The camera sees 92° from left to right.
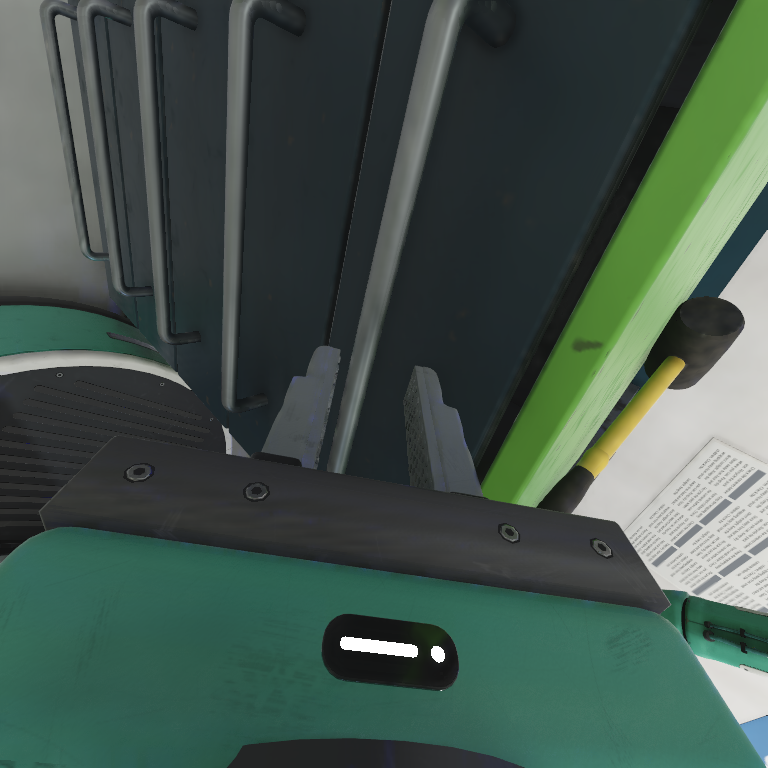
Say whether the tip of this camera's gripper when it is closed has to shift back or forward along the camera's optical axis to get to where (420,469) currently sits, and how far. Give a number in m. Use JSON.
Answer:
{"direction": "back", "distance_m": 0.050}

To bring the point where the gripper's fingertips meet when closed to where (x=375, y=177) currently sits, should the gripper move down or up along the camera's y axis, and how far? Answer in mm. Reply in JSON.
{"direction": "up", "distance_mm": 107}

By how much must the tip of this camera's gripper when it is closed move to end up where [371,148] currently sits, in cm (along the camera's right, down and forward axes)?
(-0.2, -12.1, 3.1)

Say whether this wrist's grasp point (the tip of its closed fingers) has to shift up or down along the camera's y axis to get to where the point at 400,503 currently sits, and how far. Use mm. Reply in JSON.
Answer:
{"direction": "down", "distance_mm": 28}

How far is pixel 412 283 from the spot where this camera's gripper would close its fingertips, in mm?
64

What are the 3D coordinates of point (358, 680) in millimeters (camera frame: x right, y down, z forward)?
(-3, 37, 47)

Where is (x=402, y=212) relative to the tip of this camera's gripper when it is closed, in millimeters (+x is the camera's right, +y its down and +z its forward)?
(12, -65, -17)

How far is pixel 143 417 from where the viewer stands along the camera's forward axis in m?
0.618

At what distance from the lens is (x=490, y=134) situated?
0.506 feet

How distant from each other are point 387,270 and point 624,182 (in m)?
0.439

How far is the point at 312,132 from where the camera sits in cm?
22.1

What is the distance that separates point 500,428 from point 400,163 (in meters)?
0.438

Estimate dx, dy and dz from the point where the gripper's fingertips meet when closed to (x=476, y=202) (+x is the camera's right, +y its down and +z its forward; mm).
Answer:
(46, -77, 0)

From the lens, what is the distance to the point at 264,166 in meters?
0.259

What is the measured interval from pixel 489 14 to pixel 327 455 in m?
0.259

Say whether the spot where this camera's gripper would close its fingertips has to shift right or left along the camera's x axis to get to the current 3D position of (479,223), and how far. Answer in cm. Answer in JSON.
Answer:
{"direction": "right", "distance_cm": 4.8}

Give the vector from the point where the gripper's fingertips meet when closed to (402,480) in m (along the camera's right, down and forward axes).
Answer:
(0.017, 0.066, 0.075)

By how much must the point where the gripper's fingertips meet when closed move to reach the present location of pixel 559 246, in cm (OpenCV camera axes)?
(7.4, -5.1, -1.8)

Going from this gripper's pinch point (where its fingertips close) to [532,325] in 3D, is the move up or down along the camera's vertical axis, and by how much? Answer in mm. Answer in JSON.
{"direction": "up", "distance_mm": 22}

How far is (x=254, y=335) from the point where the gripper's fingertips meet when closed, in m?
0.196
